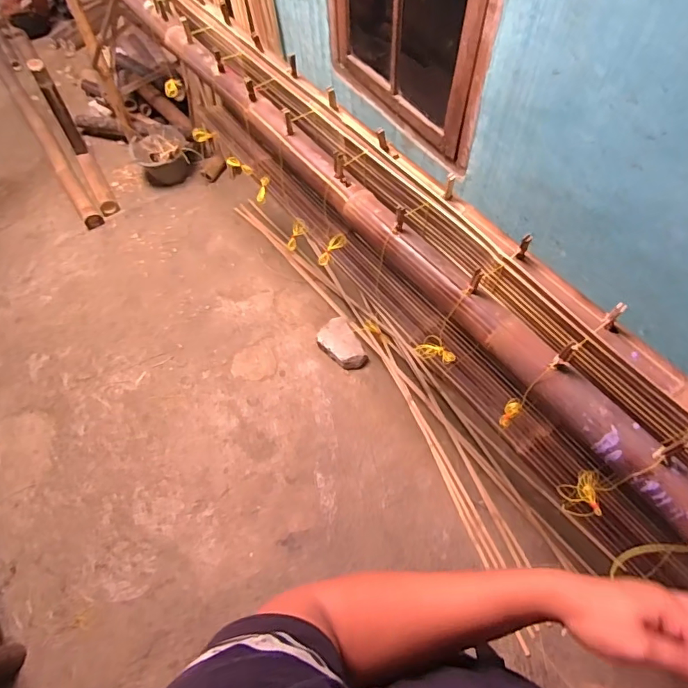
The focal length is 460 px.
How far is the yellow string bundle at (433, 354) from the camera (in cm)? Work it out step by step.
Edge pixels: (415, 348), (456, 358)
Actual size ≈ 8.7 cm
Size in the image = sqrt((456 - 415)^2 + (358 - 348)^2) = 42 px
Distance from the camera = focal length * actual size / size in the image = 460 * 8.7 / 42 = 95.3 cm
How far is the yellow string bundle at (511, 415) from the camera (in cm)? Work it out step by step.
Edge pixels: (521, 400), (499, 425)
Actual size ≈ 5.9 cm
Size in the image = sqrt((521 - 499)^2 + (425 - 400)^2) = 33 px
Distance from the camera = focal length * actual size / size in the image = 460 * 5.9 / 33 = 82.2 cm
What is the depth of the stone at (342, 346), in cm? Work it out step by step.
Edge pixels: (328, 321), (358, 369)
Actual size ≈ 20.6 cm
Size in the image = sqrt((358 - 328)^2 + (369 - 321)^2) = 57 px
Distance from the camera = focal length * actual size / size in the image = 460 * 20.6 / 57 = 166.2 cm
